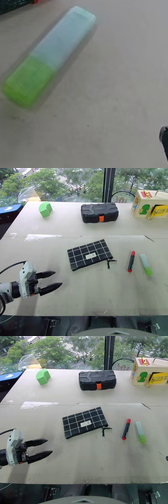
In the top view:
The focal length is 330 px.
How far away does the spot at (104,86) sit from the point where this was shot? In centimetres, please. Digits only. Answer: 24.2
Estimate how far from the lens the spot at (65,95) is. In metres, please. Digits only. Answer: 0.228
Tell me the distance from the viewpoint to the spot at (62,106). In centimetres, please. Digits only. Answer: 22.3
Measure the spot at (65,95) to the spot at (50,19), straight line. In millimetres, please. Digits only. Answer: 71
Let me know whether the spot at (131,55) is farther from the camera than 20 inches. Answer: No.
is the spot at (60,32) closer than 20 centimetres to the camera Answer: No.
